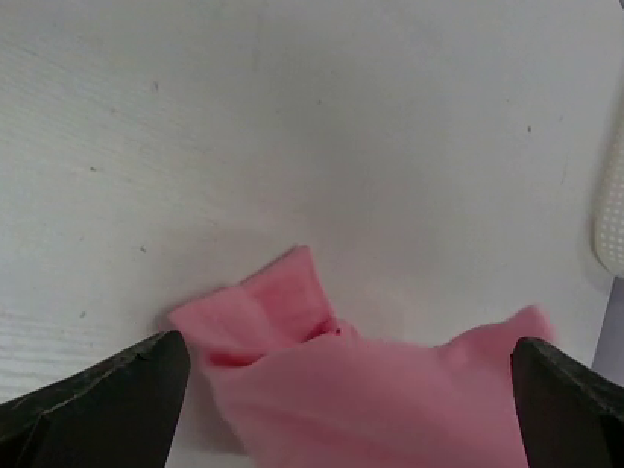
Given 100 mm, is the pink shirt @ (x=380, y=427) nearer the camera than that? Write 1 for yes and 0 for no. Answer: 0
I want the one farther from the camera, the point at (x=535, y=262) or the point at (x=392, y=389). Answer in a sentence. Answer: The farther one is the point at (x=535, y=262).
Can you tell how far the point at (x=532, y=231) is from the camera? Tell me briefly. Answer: Somewhere near 626 mm.
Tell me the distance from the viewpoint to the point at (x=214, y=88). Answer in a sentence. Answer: I'd say 331 mm.
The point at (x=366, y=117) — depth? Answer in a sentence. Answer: That's 417 mm.
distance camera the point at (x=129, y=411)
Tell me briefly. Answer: Roughly 119 mm.
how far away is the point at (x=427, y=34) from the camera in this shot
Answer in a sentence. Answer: Its depth is about 451 mm.
